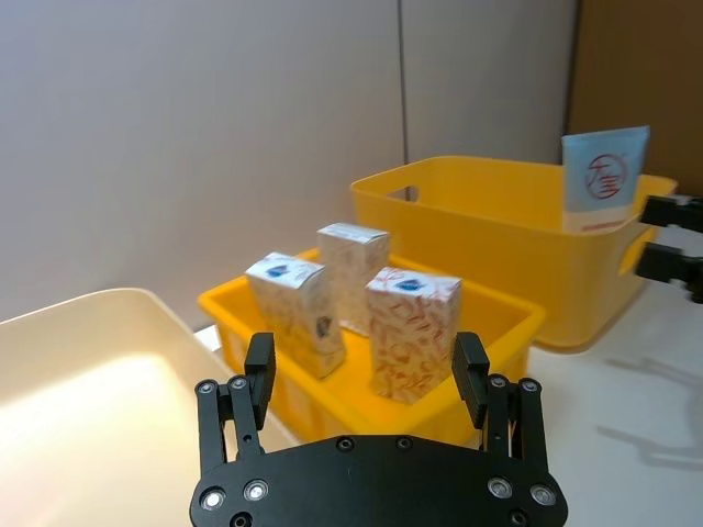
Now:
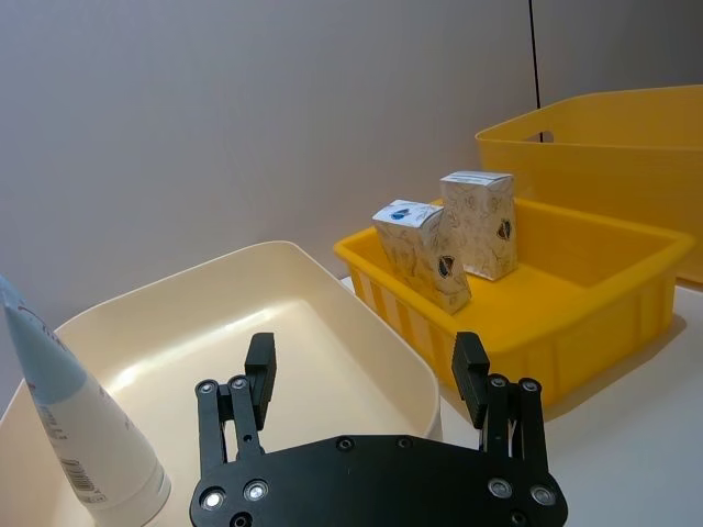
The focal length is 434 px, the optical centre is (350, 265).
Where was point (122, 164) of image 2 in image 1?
out of view
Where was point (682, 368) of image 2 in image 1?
hidden
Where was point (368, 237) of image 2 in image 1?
[237, 290]
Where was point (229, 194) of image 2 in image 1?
[67, 231]
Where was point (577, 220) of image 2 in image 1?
hidden
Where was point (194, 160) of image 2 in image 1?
[21, 188]
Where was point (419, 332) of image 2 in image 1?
[295, 403]
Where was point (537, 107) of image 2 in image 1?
[406, 162]
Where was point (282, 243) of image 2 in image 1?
[136, 291]
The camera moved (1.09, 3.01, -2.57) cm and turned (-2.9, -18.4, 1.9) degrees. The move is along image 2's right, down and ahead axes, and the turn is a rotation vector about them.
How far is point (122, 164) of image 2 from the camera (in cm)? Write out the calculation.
Same point in image 1: out of view, so can't triangulate
Depth by eye ≈ 40.5 cm
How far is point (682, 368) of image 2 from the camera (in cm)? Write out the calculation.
Same point in image 1: hidden, so can't triangulate
Depth by eye ≈ 27.9 cm
